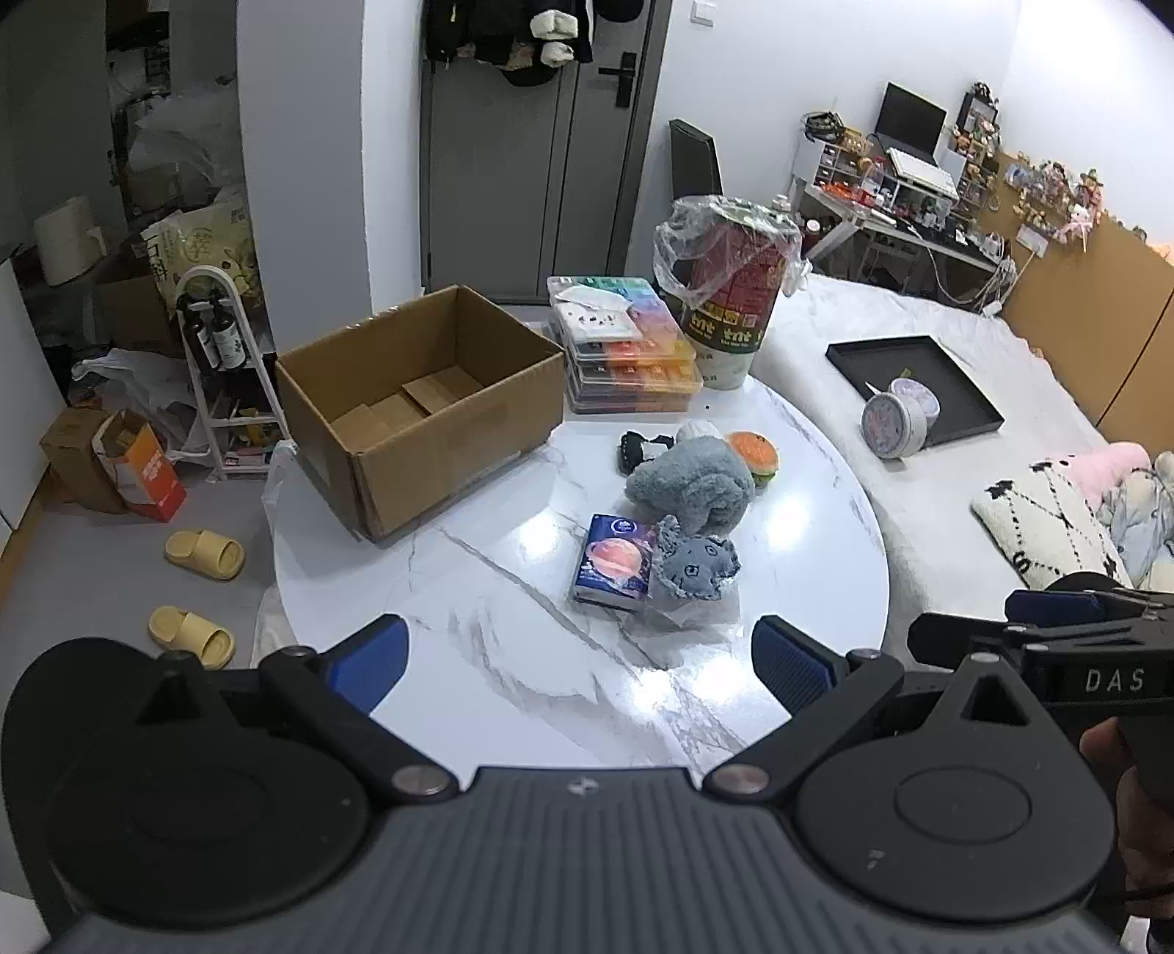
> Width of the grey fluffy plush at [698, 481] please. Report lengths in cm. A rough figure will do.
8
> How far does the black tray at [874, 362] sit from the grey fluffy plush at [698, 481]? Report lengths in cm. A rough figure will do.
108
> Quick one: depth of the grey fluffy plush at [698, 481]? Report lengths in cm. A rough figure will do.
40
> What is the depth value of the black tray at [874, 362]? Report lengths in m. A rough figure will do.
1.21
